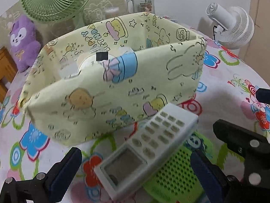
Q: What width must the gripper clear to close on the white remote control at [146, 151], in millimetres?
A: 44 millimetres
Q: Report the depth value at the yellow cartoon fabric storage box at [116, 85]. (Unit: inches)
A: 4.1 inches
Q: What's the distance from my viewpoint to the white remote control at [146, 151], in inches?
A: 4.8 inches
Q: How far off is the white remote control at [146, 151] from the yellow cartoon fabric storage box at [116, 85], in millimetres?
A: 67 millimetres
